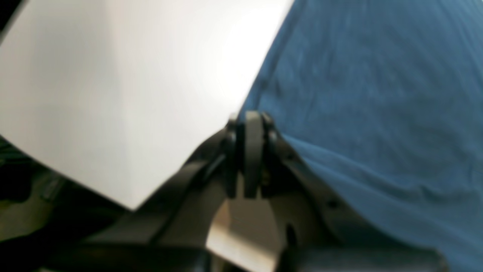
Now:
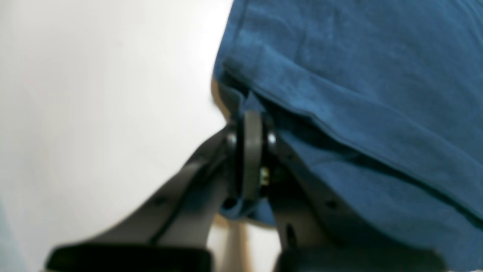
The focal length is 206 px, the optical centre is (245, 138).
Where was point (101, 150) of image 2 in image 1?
[198, 43]
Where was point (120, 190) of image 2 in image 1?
[206, 73]
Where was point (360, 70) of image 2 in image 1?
[378, 28]
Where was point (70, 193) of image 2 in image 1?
[170, 68]
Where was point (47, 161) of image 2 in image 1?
[158, 42]
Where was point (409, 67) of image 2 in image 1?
[410, 36]
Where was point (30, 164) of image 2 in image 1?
[145, 42]
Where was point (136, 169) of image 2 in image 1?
[220, 61]
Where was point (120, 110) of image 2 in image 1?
[215, 20]
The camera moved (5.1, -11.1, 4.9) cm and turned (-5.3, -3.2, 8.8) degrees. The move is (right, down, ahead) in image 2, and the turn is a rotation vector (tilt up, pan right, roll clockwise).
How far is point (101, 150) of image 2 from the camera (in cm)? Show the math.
Same point in image 1: (198, 43)
Lens distortion: small
Without the rotation = (198, 43) rotated by (5.3, 3.2, -8.8) degrees = (192, 28)
Disparity in y = 28 - 150 = -122 px
Pixels from centre = 28 - 138 = -110 px
Depth = (focal length · move down - pixels from centre · move ahead) / disparity = (206 · (-11.1) - (-110) · 4.9) / (-122) = (-2286.6 - (-539)) / (-122) = -1747.6 / (-122) = 14.3 cm
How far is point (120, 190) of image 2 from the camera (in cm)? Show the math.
Same point in image 1: (206, 73)
Lens distortion: small
Without the rotation = (206, 73) rotated by (5.3, 3.2, -8.8) degrees = (206, 58)
Disparity in y = 58 - 190 = -132 px
Pixels from centre = 58 - 138 = -80 px
Depth = (focal length · move down - pixels from centre · move ahead) / disparity = (206 · (-11.1) - (-80) · 4.9) / (-132) = (-2286.6 - (-392)) / (-132) = -1894.6 / (-132) = 14.4 cm
